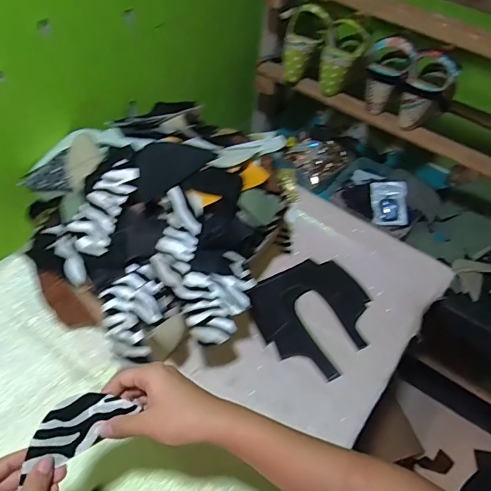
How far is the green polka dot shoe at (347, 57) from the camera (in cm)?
83.3
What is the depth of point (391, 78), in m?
0.776
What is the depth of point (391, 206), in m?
0.939
